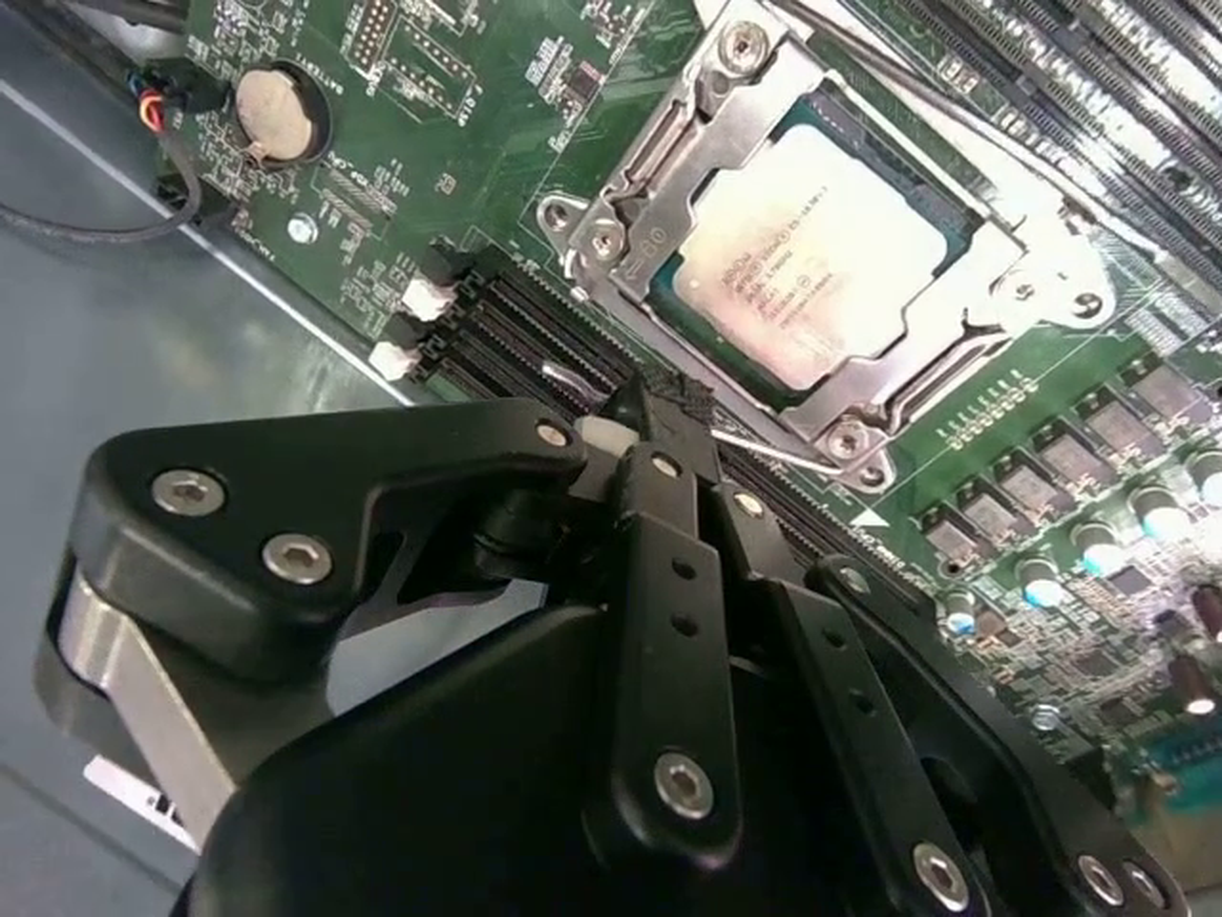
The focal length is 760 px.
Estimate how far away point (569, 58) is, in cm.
15.2
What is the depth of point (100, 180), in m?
0.19
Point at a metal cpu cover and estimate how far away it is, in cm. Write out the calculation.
Location: (711, 167)
Opposite edges: (645, 124), (946, 392)
Size in the image = sqrt((946 - 645)**2 + (392 - 124)**2) = 403 px
Real size ~ 8.3 cm
Distance from the camera = focal length * real size / size in the image = 760 * 8.3 / 403 = 15.7 cm
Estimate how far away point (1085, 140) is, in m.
0.13
